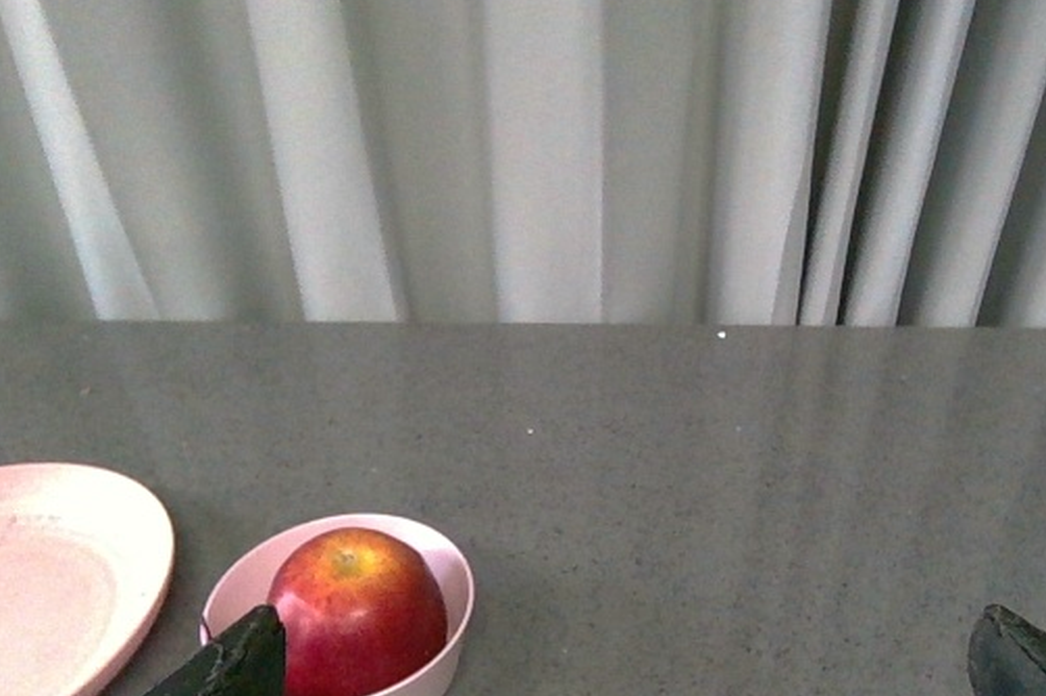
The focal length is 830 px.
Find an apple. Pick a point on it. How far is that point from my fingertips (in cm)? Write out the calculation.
Where the fingertips would meet: pixel (624, 629), depth ≈ 10.0 cm
Apple: pixel (357, 599), depth ≈ 33.5 cm
Forward = object depth - fingertip depth = 33.5 - 10.0 = 23.5 cm
Right of the fingertips ≈ -8.9 cm
Down from the fingertips ≈ 4.0 cm
Total distance = √(forward² + right² + down²) = √(23.5² + (-8.9)² + 4.0²) = 25.4 cm
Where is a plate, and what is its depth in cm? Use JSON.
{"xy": [28, 567], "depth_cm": 44.7}
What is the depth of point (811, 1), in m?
0.540
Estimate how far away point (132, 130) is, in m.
0.634
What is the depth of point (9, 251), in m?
0.727
